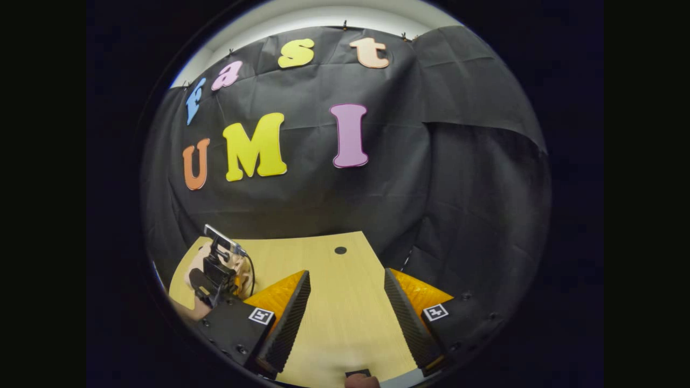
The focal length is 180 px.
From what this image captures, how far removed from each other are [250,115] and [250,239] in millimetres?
708

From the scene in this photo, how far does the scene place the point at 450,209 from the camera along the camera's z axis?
761 millimetres

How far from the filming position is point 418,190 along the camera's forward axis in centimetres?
88.7

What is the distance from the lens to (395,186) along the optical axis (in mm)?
851

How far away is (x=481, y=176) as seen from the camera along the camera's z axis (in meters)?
0.567

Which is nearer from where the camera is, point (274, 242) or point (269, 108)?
point (269, 108)

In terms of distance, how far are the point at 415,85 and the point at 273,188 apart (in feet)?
3.101

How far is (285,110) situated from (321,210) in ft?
1.805

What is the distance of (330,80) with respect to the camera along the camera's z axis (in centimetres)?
59.1

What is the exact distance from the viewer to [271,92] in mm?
574

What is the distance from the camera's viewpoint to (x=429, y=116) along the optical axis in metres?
0.703

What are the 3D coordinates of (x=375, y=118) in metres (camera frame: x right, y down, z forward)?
(0.145, -0.471, 0.697)

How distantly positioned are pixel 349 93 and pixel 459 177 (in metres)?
0.660

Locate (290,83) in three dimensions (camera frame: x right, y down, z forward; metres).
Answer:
(-0.238, -0.644, 0.569)

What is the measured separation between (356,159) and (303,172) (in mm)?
243

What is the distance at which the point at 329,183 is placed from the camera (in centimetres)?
78.6

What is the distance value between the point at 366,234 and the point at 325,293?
1.541ft

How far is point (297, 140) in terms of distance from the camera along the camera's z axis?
0.687 meters

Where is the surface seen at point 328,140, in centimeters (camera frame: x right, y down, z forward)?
(-6.6, -33.8, 70.6)

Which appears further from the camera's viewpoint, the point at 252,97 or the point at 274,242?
the point at 274,242
